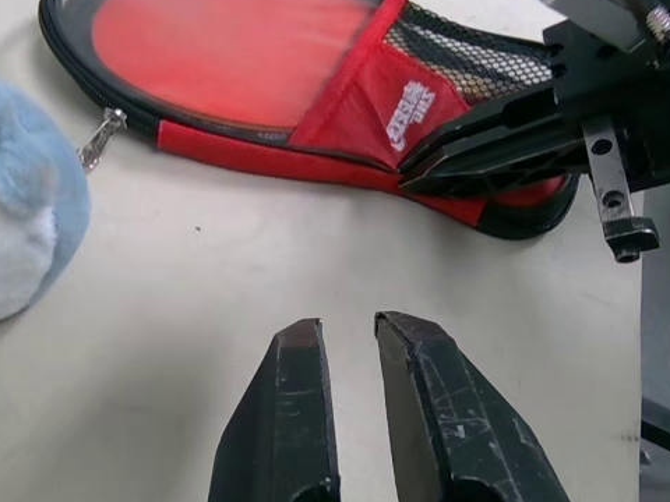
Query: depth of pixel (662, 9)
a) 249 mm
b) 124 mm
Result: b
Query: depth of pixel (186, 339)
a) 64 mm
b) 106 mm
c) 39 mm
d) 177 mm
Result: d
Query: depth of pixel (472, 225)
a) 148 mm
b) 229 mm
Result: b
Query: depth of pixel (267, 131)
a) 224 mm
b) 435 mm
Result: a
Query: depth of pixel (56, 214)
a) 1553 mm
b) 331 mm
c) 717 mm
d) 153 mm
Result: d
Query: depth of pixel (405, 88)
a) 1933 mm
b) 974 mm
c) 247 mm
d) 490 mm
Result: c
